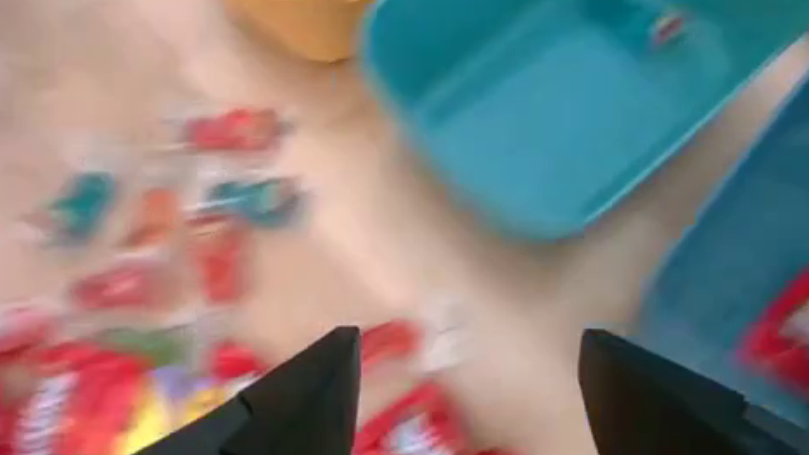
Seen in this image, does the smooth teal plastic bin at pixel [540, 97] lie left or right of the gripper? right
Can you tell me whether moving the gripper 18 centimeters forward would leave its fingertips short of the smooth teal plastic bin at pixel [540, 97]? Yes
